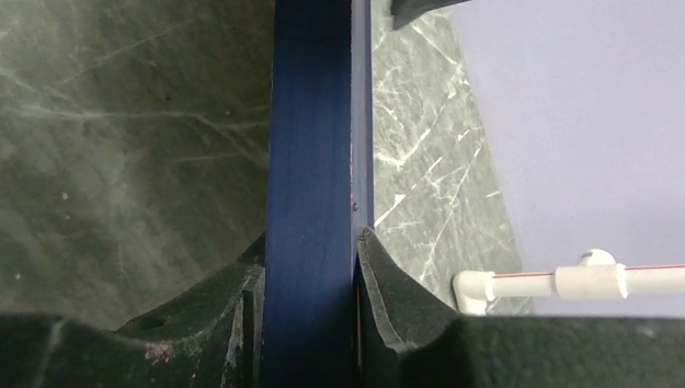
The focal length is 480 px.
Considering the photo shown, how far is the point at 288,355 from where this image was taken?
0.10 m

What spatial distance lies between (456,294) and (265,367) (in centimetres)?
50.8

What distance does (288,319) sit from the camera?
0.10m

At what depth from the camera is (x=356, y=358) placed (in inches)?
4.09

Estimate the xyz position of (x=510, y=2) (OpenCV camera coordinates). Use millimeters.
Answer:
(228, -260, 636)

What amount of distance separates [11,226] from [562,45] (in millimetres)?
642

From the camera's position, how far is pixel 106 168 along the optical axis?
0.27 m

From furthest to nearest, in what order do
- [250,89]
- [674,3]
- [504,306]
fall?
[504,306]
[674,3]
[250,89]

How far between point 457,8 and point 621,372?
71.5 cm

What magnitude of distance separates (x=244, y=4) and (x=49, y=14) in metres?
0.15

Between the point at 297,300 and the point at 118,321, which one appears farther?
the point at 118,321

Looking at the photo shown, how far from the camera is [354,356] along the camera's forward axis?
4.04 inches

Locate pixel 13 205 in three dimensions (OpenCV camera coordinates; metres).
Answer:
(-0.160, 0.006, 0.227)

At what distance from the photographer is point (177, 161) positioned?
30.1 cm

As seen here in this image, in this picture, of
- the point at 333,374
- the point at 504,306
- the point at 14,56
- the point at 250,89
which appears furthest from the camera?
the point at 504,306

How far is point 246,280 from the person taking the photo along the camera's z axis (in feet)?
0.32

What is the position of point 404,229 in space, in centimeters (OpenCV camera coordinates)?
(6.6, 3.8, 51.2)

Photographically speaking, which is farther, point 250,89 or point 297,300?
point 250,89

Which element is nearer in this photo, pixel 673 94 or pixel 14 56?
pixel 14 56

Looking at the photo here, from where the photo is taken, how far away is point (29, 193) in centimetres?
23.3

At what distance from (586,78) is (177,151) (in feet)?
1.83

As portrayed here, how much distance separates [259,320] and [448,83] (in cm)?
59.7

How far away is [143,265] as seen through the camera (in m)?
0.28
